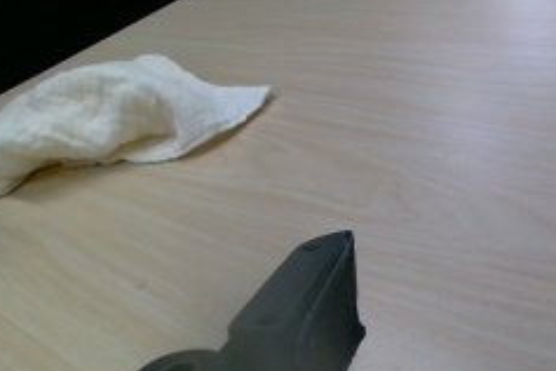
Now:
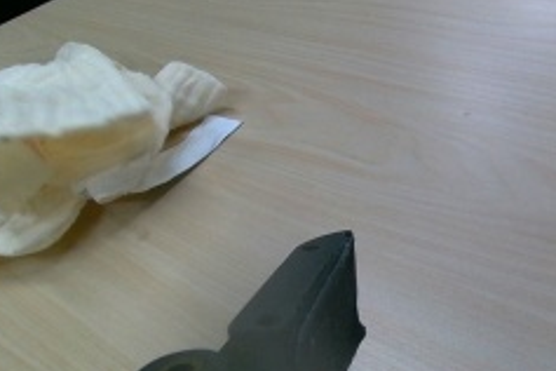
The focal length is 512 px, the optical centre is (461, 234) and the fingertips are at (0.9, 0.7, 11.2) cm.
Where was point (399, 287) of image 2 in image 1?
[380, 324]
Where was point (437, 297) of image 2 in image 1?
[416, 331]
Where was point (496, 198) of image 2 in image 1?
[472, 235]
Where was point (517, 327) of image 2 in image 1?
[492, 357]
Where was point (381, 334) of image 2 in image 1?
[364, 369]
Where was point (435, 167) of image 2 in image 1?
[415, 208]
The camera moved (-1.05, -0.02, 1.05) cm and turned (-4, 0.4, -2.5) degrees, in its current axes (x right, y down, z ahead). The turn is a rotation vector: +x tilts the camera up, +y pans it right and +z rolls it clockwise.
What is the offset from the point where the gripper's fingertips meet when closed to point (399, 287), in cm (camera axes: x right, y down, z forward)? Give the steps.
Match in image 1: (380, 324)
Lens distortion: small
Without the rotation = (380, 324) rotated by (4, -0.4, 2.5) degrees = (374, 284)
Shift in x = 374 - 399 = -25 px
Pixels from centre = 374 - 461 = -87 px
Depth = (focal length × move right - pixels from centre × move ahead) / shift = (512 × (-1.05) - (-87) × 1.05) / (-25) = (-537.6 - (-91.35)) / (-25) = -446.25 / (-25) = 17.9 cm
Right of the camera = (x - centre x) × depth / focal length = (399 - 461) × 17.9 / 512 = -2.2 cm
Down from the camera = (y - centre y) × depth / focal length = (287 - 234) × 17.9 / 512 = 1.9 cm
Offset = (right, down, depth) - fingertips = (-2.2, 1.9, 17.9) - (0.9, 0.7, 11.2) = (-3.1, 1.2, 6.7) cm
Between the fingers? no
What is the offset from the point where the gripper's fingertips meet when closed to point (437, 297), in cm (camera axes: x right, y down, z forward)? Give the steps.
Match in image 1: (416, 331)
Lens distortion: small
Without the rotation = (416, 331) rotated by (4, -0.4, 2.5) degrees = (410, 292)
Shift in x = 410 - 437 = -27 px
Pixels from centre = 410 - 461 = -51 px
Depth = (focal length × move right - pixels from centre × move ahead) / shift = (512 × (-1.05) - (-51) × 1.05) / (-27) = (-537.6 - (-53.55)) / (-27) = -484.05 / (-27) = 17.9 cm
Right of the camera = (x - centre x) × depth / focal length = (437 - 461) × 17.9 / 512 = -0.8 cm
Down from the camera = (y - centre y) × depth / focal length = (297 - 234) × 17.9 / 512 = 2.2 cm
Offset = (right, down, depth) - fingertips = (-0.8, 2.2, 17.9) - (0.9, 0.7, 11.2) = (-1.7, 1.5, 6.7) cm
Between the fingers? no
